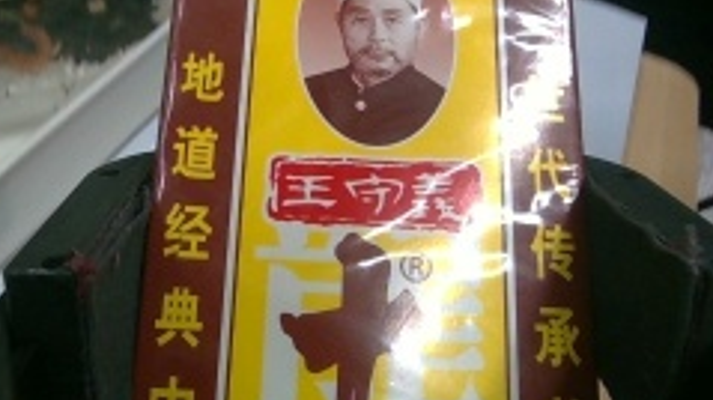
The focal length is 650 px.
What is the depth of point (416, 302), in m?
0.075
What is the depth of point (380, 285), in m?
0.075
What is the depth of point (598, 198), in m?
0.078
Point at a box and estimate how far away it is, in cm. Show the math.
Pixel: (368, 225)
Edges: (157, 201), (581, 206)
Apparent span = sqrt((581 - 157)^2 + (206 - 201)^2) = 424 px
Real span ≈ 5.2 cm
Distance from the camera = focal length * real span / apparent span = 650 * 5.2 / 424 = 8.0 cm
